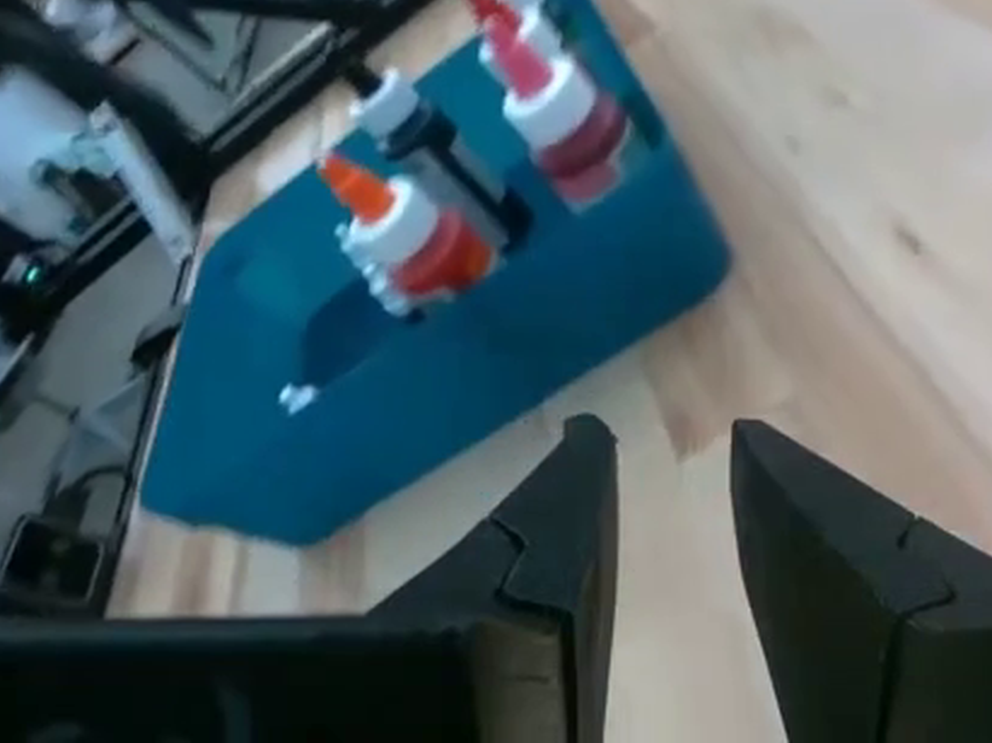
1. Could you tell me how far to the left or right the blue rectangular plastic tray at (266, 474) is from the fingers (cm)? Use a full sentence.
The left/right gap between the gripper fingers and the blue rectangular plastic tray at (266, 474) measures 13.6 cm left.
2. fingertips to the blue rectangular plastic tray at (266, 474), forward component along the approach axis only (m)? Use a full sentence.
Ignoring sideways offset, the blue rectangular plastic tray at (266, 474) is ahead of the fingertips along the gripper's pointing direction by 0.159 m.
